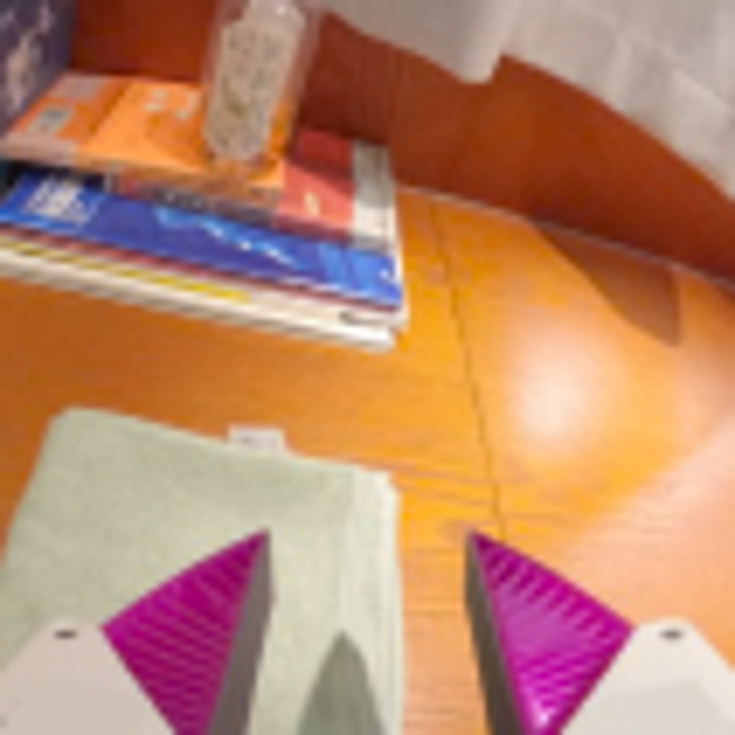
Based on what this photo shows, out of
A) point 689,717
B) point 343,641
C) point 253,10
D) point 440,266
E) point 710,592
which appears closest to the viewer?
point 689,717

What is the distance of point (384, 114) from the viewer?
51.9 centimetres

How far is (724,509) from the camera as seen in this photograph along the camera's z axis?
1.301 ft

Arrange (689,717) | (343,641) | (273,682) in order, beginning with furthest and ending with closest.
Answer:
(343,641) → (273,682) → (689,717)

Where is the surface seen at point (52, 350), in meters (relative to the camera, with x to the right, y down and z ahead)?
(-0.184, -0.006, 0.321)

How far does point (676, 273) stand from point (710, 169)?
0.243 metres

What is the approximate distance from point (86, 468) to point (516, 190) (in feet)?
1.583

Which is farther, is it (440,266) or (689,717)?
(440,266)

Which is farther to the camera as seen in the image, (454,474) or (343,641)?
(454,474)

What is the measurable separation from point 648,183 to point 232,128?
44.6 cm

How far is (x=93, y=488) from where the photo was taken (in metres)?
0.254

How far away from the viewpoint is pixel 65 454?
254 mm

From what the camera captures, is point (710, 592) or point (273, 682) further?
point (710, 592)

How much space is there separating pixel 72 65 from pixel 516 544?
521 millimetres

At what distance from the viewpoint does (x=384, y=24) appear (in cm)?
36.4

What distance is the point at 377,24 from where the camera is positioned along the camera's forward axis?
36.8cm

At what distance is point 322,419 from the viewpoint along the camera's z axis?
352 mm

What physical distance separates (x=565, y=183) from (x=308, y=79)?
0.911 feet

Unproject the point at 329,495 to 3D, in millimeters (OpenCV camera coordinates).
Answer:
(-19, 66, 305)

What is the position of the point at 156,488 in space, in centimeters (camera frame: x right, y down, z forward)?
(-9.8, 5.8, 26.9)

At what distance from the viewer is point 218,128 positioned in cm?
36.2

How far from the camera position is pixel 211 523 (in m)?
0.273

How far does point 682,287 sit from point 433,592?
49.4 centimetres
